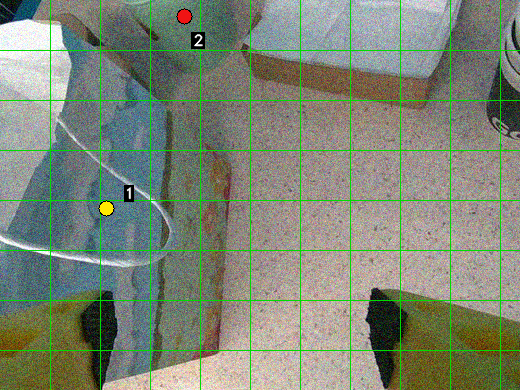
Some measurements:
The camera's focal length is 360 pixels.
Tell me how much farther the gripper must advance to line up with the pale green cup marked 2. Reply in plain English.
I'd say 38.7 centimeters.
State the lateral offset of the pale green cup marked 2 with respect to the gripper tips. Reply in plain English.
It's 6.3 centimeters to the left.
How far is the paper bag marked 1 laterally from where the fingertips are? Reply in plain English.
Roughly 8.7 centimeters to the left for the paper bag marked 1.
